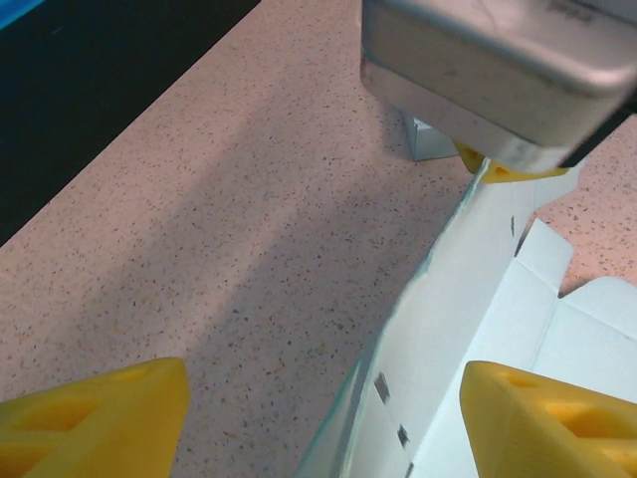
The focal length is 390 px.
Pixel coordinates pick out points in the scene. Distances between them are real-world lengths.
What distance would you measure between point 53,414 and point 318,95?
41.6 cm

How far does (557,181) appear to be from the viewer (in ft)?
0.960

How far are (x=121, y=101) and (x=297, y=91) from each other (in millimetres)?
204

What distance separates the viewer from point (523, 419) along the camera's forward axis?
0.219ft

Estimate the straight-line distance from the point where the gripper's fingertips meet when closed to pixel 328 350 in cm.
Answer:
18.9

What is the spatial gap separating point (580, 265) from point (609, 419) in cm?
25.5

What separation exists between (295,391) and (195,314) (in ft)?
0.341

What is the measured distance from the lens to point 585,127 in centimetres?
5.4

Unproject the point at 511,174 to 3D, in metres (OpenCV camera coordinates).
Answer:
(0.074, -0.025, 0.149)

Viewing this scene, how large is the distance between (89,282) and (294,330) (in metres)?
0.198

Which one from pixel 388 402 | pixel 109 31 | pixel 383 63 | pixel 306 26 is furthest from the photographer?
pixel 306 26

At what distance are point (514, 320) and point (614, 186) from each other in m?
0.161

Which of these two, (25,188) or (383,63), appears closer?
(383,63)

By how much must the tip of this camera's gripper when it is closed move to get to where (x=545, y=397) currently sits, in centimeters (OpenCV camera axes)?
(4.1, -0.5, -2.2)

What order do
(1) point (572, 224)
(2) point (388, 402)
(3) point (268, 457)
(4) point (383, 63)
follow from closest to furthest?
1. (4) point (383, 63)
2. (2) point (388, 402)
3. (3) point (268, 457)
4. (1) point (572, 224)

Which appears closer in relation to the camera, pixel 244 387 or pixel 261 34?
pixel 244 387

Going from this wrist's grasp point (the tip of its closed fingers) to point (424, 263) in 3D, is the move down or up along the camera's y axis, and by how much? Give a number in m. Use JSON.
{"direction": "up", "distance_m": 0.025}

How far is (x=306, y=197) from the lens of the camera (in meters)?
0.357

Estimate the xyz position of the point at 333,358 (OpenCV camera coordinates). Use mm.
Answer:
(11, 85, 272)

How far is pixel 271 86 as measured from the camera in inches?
18.07

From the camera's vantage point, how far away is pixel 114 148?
1.456 ft

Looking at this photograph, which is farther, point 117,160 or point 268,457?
point 117,160

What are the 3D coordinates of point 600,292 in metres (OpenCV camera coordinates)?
(0.193, 0.037, 0.262)

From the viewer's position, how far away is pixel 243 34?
53.6cm

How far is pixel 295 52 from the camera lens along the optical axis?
0.490m

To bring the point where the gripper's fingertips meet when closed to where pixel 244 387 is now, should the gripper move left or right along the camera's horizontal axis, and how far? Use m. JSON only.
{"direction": "left", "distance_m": 0.053}

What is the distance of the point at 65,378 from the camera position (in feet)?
0.975
